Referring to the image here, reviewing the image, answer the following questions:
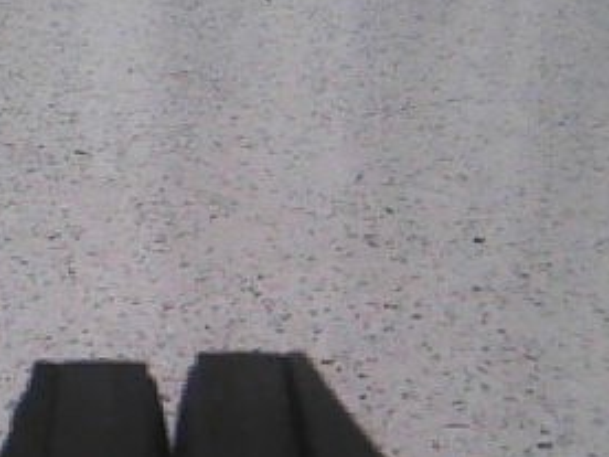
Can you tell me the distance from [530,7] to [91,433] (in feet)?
1.378

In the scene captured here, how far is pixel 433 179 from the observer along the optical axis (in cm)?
34.1

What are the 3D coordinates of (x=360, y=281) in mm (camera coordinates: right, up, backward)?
(14, -14, -291)

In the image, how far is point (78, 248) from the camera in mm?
296

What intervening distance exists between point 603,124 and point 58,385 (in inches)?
12.24

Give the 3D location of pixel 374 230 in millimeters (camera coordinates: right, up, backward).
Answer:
(19, 0, -314)

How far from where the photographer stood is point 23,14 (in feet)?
1.484

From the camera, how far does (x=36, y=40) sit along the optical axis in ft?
1.404

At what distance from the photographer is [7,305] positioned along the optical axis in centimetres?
27.1

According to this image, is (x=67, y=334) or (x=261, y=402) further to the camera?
(x=67, y=334)

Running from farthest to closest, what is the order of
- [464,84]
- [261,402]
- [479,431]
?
[464,84]
[479,431]
[261,402]

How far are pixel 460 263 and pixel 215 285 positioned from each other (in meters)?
0.067

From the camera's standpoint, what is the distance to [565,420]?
0.824ft

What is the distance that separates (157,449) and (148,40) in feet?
1.169

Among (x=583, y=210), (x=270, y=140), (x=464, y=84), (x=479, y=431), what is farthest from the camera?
(x=464, y=84)

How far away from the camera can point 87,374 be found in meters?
0.102

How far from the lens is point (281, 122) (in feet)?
1.219

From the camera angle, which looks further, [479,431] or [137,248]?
[137,248]

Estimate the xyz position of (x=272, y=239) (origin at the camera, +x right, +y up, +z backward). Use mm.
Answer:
(-9, -3, -307)

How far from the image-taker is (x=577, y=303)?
290mm

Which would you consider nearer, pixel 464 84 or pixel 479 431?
pixel 479 431

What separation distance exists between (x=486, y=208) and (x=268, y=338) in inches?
3.64

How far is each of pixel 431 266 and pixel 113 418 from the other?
0.211 m
